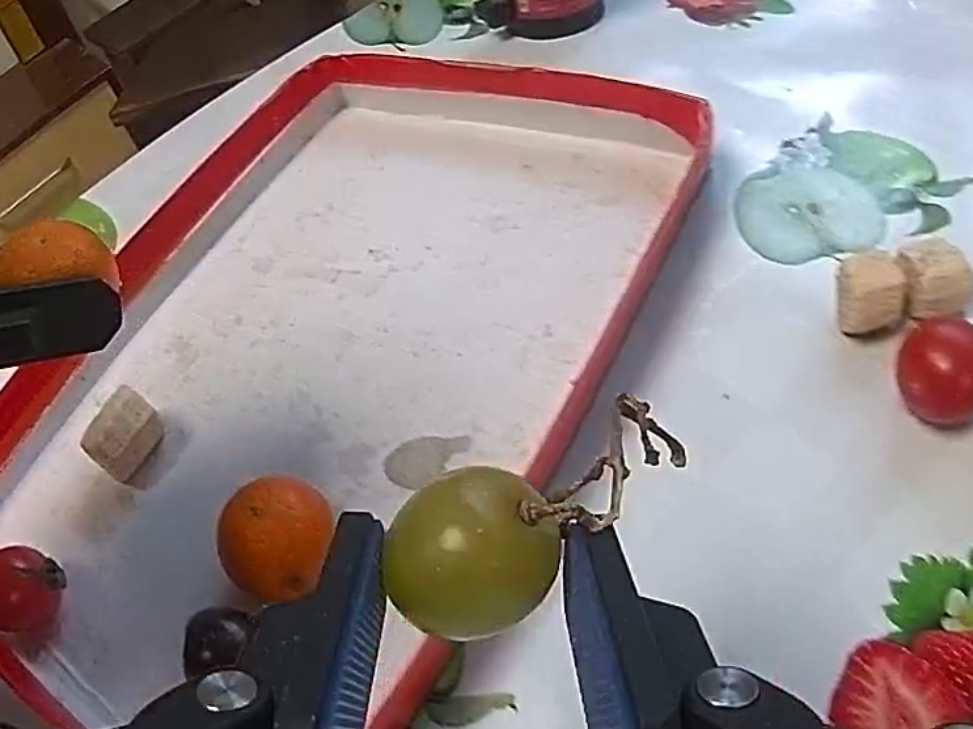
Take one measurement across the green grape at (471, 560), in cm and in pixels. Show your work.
True span ≈ 2.5 cm
Opposite edges: (424, 487), (513, 623)
Span in the image = √((513 - 424)² + (623 - 487)²) = 163 px
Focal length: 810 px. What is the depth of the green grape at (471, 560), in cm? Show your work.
Depth = focal length · true span / span in the image = 810 · 2.5 / 163 = 12.4 cm
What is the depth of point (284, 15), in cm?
123.9
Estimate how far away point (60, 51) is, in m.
1.807
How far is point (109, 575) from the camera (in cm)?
25.0
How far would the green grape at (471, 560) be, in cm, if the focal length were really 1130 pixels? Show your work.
Depth = focal length · true span / span in the image = 1130 · 2.5 / 163 = 17.3 cm
